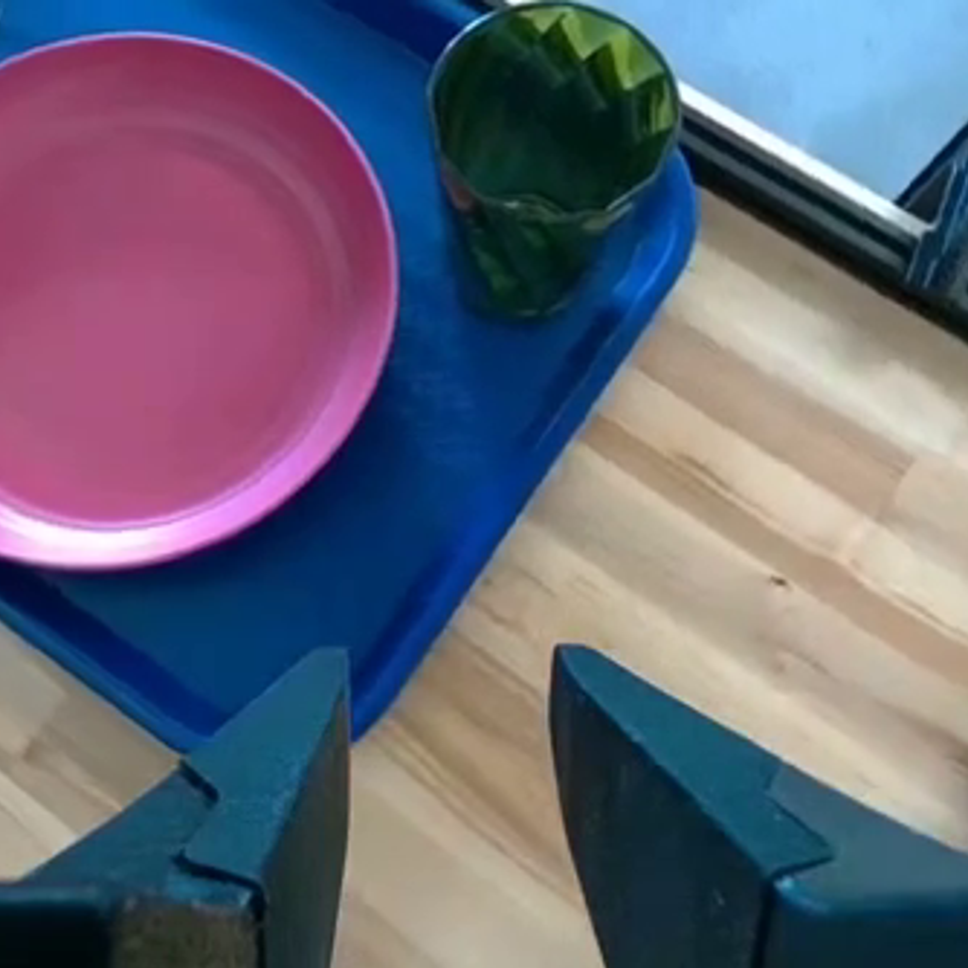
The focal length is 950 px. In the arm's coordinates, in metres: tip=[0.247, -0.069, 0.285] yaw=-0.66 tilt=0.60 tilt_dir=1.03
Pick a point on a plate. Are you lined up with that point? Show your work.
Plate: pixel (111, 305)
Spot straight below the gripper: (458, 734)
Error right in the image ≈ -0.157 m
Error up in the image ≈ 0.194 m
Image right, in the arm's axes = (cos(yaw), sin(yaw)) = (cos(-0.66), sin(-0.66)) = (0.790, -0.613)
Image up, in the arm's axes = (-sin(yaw), cos(yaw)) = (0.613, 0.790)
Move = error right * image right + error up * image up = -0.157 * (0.790, -0.613) + 0.194 * (0.613, 0.790) = (-0.005, 0.250) m
Goal = tip + move = (0.247, -0.069) + (-0.005, 0.250) = (0.242, 0.181) m
Distance to move = sqrt((-0.005)^2 + 0.250^2) = 0.250 m
Lined up (within 0.02 m)? 0.250 >= 0.02, so no
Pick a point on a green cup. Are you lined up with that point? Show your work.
Green cup: pixel (557, 102)
Spot straight below the gripper: (458, 734)
Error right in the image ≈ 0.045 m
Error up in the image ≈ 0.246 m
Image right, in the arm's axes = (cos(yaw), sin(yaw)) = (cos(-0.66), sin(-0.66)) = (0.790, -0.613)
Image up, in the arm's axes = (-sin(yaw), cos(yaw)) = (0.613, 0.790)
Move = error right * image right + error up * image up = 0.045 * (0.790, -0.613) + 0.246 * (0.613, 0.790) = (0.186, 0.167) m
Goal = tip + move = (0.247, -0.069) + (0.186, 0.167) = (0.433, 0.098) m
Distance to move = sqrt(0.186^2 + 0.167^2) = 0.250 m
Lined up (within 0.02 m)? 0.250 >= 0.02, so no
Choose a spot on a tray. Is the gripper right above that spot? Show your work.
Tray: pixel (175, 636)
Spot straight below the gripper: (458, 734)
Error right in the image ≈ -0.122 m
Error up in the image ≈ 0.041 m
Image right, in the arm's axes = (cos(yaw), sin(yaw)) = (cos(-0.66), sin(-0.66)) = (0.790, -0.613)
Image up, in the arm's axes = (-sin(yaw), cos(yaw)) = (0.613, 0.790)
Move = error right * image right + error up * image up = -0.122 * (0.790, -0.613) + 0.041 * (0.613, 0.790) = (-0.071, 0.107) m
Goal = tip + move = (0.247, -0.069) + (-0.071, 0.107) = (0.176, 0.038) m
Distance to move = sqrt((-0.071)^2 + 0.107^2) = 0.128 m
Lined up (within 0.02 m)? 0.128 >= 0.02, so no
